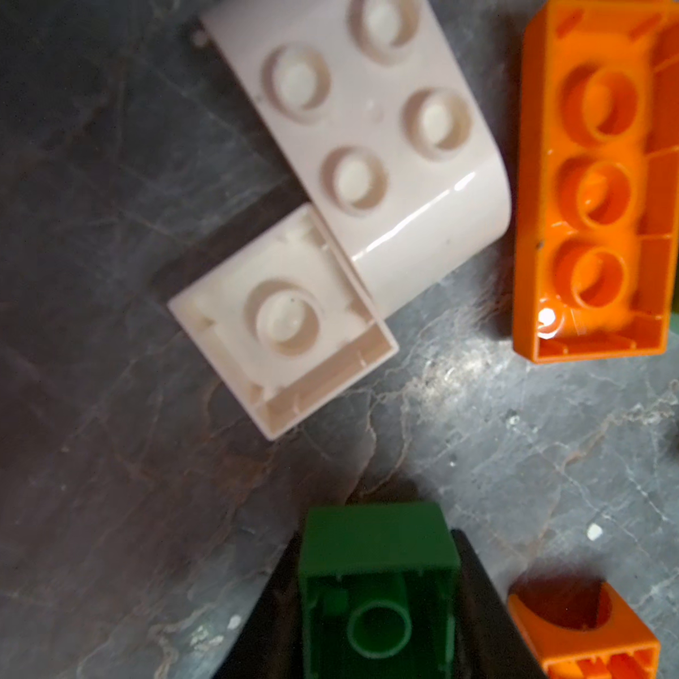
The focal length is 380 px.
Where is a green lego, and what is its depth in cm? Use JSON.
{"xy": [378, 564], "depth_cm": 7.7}
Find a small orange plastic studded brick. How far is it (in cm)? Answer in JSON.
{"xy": [609, 81], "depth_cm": 7.5}
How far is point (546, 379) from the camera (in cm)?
9.8
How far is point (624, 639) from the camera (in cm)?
9.6
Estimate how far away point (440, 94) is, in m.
0.06
